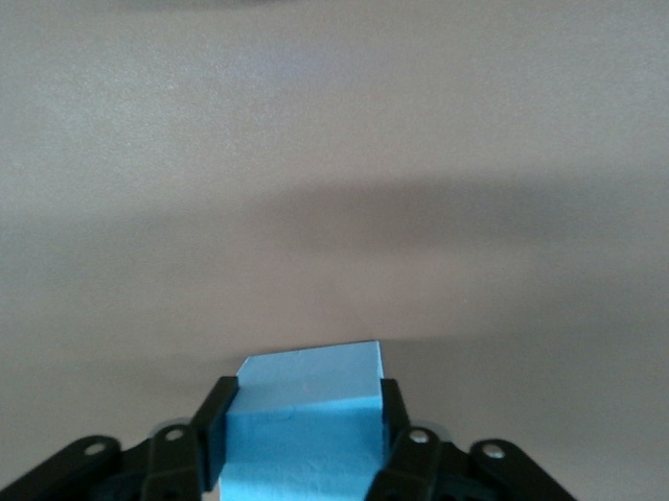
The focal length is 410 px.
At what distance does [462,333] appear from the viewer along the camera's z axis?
7.15 inches

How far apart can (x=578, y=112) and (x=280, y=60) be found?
4.71 inches

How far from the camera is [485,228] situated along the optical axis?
0.171m

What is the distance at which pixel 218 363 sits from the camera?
186 mm

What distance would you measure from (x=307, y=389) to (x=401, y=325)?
2.22 inches

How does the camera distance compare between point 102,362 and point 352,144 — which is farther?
point 102,362

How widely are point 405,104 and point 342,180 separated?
0.039 meters

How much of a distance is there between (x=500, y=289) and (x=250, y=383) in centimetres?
11.2

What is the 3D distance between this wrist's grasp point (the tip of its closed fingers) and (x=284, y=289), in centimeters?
4.7

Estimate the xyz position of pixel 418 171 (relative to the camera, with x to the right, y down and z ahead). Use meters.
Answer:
(0.033, -0.033, 0.166)

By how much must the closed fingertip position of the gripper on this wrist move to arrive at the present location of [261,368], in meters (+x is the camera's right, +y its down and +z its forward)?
(-0.021, -0.011, 0.005)

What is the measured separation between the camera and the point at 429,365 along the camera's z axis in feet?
0.608

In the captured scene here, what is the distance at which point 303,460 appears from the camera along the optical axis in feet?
0.428

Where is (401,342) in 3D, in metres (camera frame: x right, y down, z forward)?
(0.029, 0.041, 0.183)

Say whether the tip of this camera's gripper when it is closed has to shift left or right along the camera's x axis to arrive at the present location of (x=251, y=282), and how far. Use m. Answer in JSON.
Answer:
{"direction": "left", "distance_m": 0.027}

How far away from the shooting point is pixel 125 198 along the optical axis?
0.169 metres

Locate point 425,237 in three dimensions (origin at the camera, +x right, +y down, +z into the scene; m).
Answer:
(0.038, -0.006, 0.172)

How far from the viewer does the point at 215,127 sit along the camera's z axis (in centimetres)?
16.2

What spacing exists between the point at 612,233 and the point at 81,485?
0.204m

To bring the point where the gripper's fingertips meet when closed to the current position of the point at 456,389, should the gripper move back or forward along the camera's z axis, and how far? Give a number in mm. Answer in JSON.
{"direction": "forward", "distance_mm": 24}

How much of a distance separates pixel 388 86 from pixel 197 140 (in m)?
0.080

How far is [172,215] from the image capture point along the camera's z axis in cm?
17.0

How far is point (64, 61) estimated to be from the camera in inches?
6.17

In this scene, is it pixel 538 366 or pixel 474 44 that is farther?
pixel 538 366
